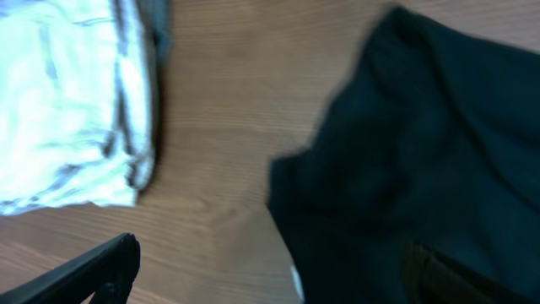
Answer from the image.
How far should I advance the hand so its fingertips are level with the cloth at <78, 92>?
Only counting the approach direction, the cloth at <78, 92> is forward of the fingertip plane by 23.6 centimeters.
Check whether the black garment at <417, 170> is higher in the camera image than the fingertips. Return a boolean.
True.
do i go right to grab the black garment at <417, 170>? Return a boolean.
true
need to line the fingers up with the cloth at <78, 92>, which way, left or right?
Relative to the gripper, the cloth at <78, 92> is on the left.
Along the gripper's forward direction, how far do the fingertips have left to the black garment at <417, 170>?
The fingertips would come level with the black garment at <417, 170> after a forward move of 14.9 centimeters.
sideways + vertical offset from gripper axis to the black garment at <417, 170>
The sideways and vertical offset from the gripper's axis to the black garment at <417, 170> is 13.5 centimeters right and 5.3 centimeters down.
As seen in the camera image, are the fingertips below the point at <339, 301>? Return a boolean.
False.
